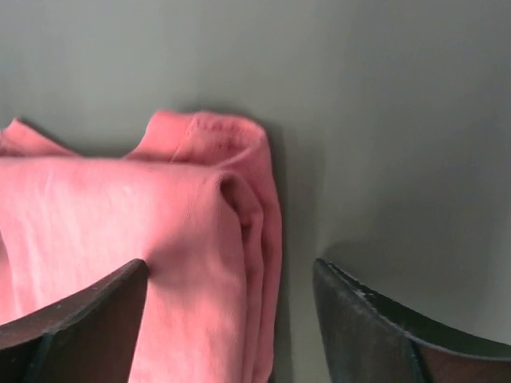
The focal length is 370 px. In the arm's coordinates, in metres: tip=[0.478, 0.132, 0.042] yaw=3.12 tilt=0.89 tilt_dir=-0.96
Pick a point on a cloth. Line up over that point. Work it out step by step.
Cloth: pixel (187, 204)
Where the gripper would land: (229, 264)
Offset right in the picture ~ -0.008 m
Offset up in the picture ~ 0.026 m
Picture right, in the arm's axes = (cos(yaw), sin(yaw)) = (cos(3.12), sin(3.12)) = (-1.000, 0.022)
Picture up, in the arm's axes = (-sin(yaw), cos(yaw)) = (-0.022, -1.000)
Move = offset right * picture right + offset up * picture up = -0.008 * (-1.000, 0.022) + 0.026 * (-0.022, -1.000) = (0.007, -0.026) m
Goal = tip + move = (0.478, 0.132) + (0.007, -0.026) = (0.485, 0.106) m
Length of the move = sqrt(0.007**2 + (-0.026)**2) = 0.027 m
Lined up before moving (within 0.02 m)? 0.027 >= 0.02, so no
